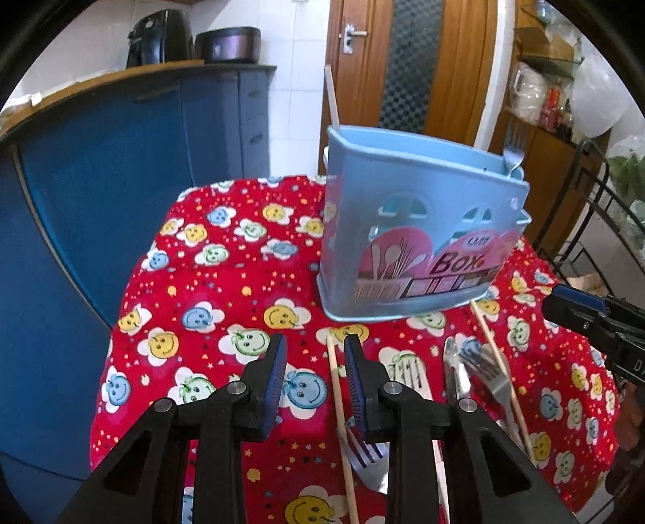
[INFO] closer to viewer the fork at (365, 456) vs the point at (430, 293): the fork at (365, 456)
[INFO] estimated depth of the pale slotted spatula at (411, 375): 16cm
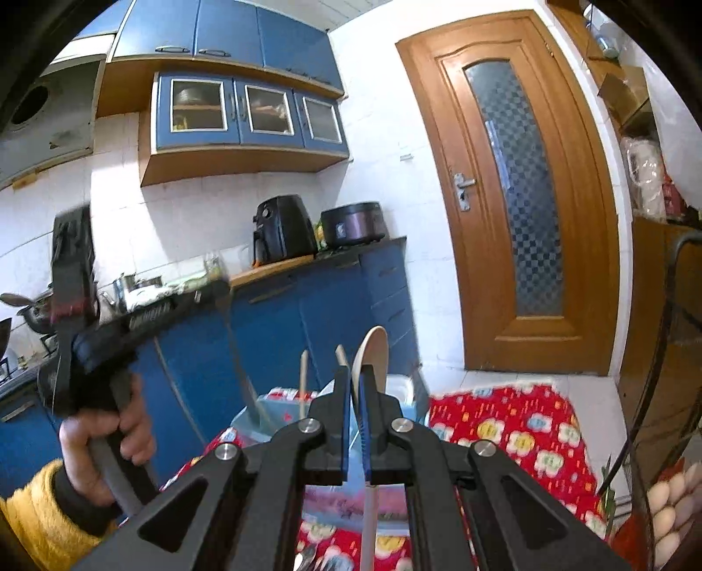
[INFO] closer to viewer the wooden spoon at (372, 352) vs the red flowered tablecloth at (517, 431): the wooden spoon
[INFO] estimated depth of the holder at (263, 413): 28cm
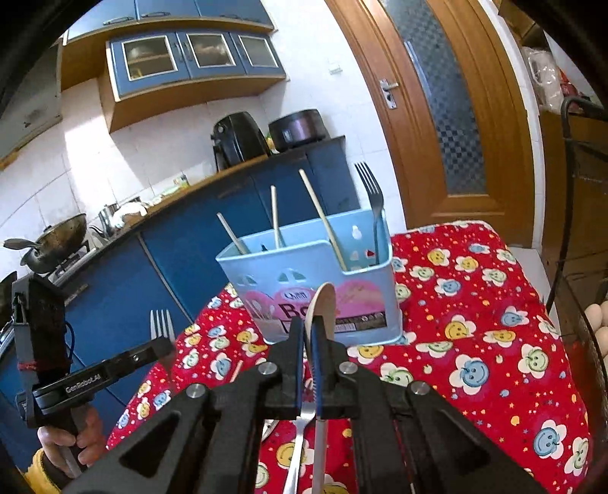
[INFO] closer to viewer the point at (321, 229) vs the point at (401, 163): the point at (321, 229)
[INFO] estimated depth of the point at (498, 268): 25cm
